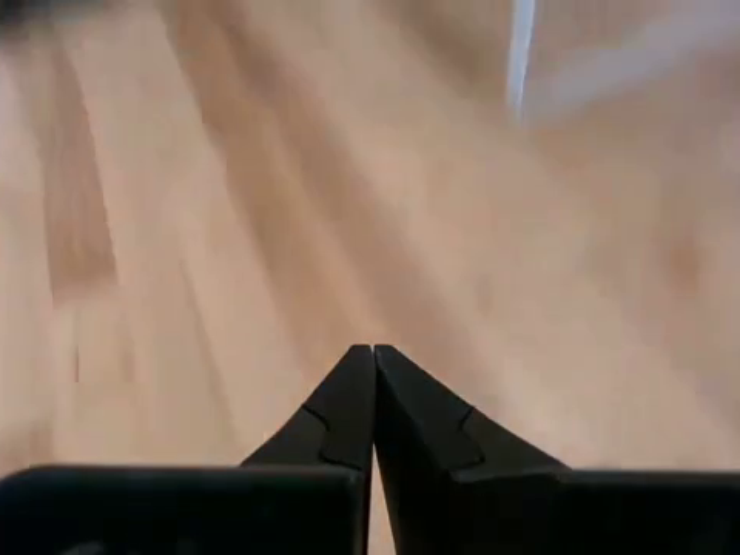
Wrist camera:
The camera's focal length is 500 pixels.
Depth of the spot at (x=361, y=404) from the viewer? Maybe 7.7 centimetres.
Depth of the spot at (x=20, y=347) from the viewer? Maybe 29.2 centimetres.
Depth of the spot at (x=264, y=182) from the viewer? Maybe 34.5 centimetres.
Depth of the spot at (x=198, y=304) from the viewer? Maybe 29.4 centimetres.
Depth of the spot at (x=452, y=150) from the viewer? Maybe 33.7 centimetres.
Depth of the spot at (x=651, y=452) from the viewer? Maybe 22.1 centimetres.
